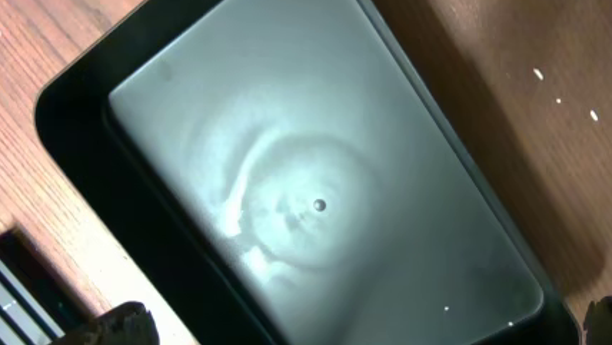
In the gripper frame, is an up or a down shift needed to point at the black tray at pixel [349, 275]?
Down.
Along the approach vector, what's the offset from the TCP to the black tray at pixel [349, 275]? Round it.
6in.
